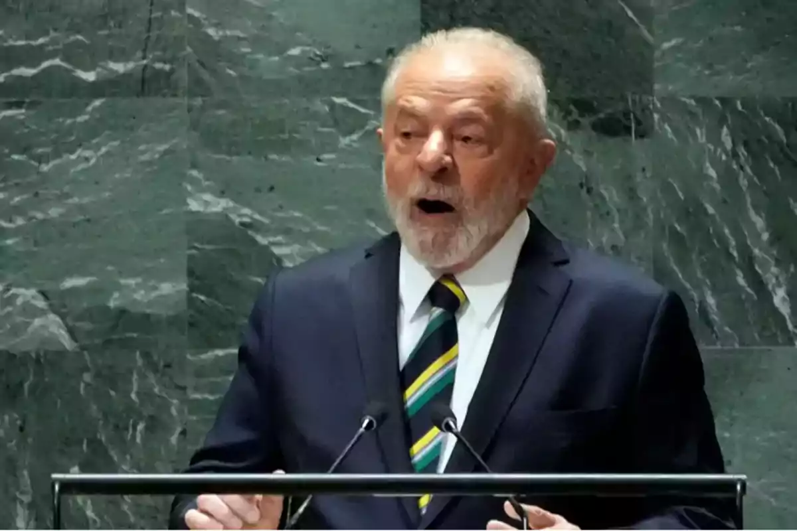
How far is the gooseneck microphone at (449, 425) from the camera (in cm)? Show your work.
Edges: (433, 404), (525, 529)
Real span across the view ≈ 14.8 cm
Span in the image = √((525 − 433)² + (529 − 404)²) = 155 px
Focal length ≈ 8650 px
Depth = focal length × real span ÷ span in the image = 8650 × 14.8 ÷ 155 = 825.9 cm
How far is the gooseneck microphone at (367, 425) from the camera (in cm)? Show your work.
Edges: (382, 402), (293, 528)
Real span across the view ≈ 14.8 cm
Span in the image = √((382 − 293)² + (528 − 402)²) = 154 px
Depth = focal length × real span ÷ span in the image = 8650 × 14.8 ÷ 154 = 831.3 cm
